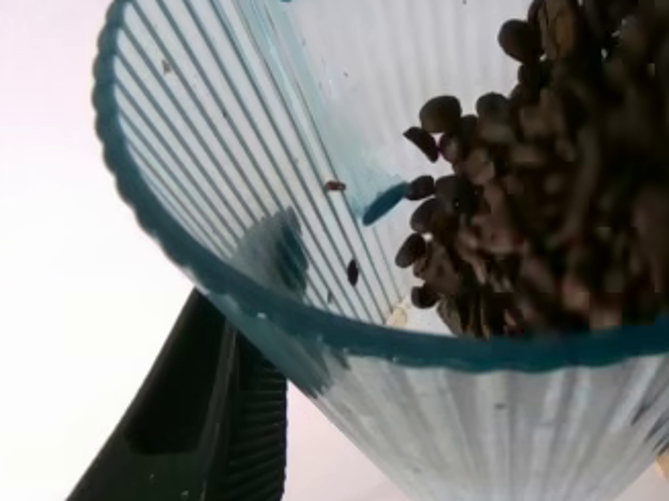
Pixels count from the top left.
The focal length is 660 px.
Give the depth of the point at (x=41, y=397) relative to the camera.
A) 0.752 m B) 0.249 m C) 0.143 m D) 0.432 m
A

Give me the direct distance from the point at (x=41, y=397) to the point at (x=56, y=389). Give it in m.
0.018 m.

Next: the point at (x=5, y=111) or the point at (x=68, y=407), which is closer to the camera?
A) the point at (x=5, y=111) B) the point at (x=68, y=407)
A

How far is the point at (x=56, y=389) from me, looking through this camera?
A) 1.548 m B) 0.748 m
B

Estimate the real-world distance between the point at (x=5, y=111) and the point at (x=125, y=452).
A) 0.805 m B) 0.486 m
B

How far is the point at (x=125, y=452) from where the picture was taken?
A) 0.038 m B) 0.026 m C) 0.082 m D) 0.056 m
C

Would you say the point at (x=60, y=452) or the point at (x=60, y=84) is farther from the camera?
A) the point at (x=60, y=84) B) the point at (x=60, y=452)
B

